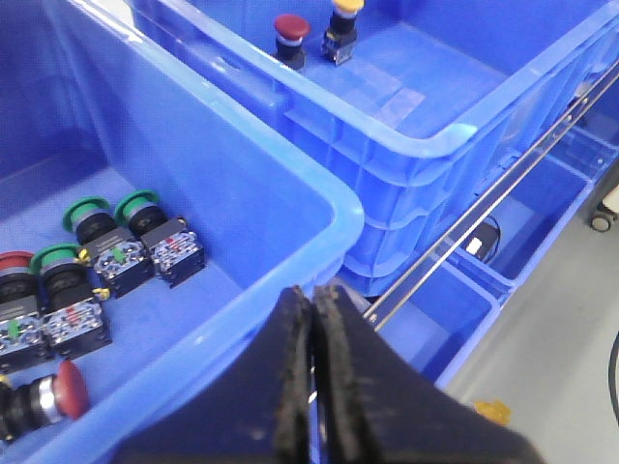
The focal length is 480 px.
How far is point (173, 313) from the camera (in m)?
0.36
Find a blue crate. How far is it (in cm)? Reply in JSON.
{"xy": [106, 118], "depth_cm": 39.7}
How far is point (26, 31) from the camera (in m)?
0.36
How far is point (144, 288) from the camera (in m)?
0.37
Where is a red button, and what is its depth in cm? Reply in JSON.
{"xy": [293, 28], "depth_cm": 52.4}
